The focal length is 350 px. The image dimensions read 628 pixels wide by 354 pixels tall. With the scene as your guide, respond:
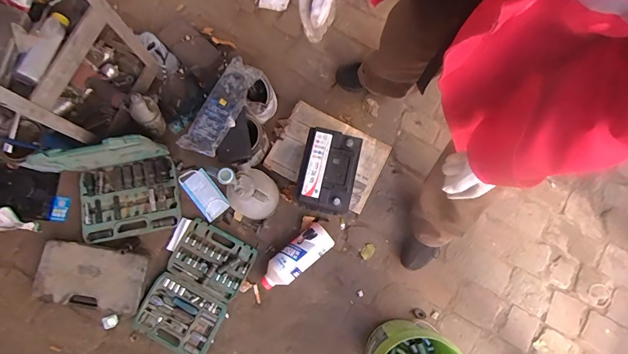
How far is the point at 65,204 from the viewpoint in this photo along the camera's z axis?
3.632 ft

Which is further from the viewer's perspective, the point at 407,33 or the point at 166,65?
the point at 166,65

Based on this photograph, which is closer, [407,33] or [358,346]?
[407,33]

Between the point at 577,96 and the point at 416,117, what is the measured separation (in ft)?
2.828

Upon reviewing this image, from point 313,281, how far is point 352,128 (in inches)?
21.22

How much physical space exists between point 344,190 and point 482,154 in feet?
1.824

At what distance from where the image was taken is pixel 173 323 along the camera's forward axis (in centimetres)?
105.5

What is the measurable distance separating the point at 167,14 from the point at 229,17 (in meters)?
0.219

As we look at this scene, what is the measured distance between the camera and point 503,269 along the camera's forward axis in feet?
3.773

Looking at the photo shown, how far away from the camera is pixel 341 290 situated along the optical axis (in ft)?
3.684

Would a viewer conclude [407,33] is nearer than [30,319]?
Yes

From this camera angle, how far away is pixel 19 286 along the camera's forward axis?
3.428ft

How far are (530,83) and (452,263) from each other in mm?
840

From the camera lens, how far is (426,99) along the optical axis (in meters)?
1.237

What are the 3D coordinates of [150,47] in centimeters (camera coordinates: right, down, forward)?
(-54.7, -43.2, 117.2)

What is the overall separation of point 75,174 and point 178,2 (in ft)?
2.365

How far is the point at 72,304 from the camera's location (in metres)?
1.038

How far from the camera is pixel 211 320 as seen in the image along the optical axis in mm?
1071

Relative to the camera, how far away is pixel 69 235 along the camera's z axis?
3.696 ft

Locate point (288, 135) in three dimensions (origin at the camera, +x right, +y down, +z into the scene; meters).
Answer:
(-0.089, -0.144, 1.227)

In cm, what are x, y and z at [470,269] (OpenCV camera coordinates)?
(51.3, 30.3, 114.8)
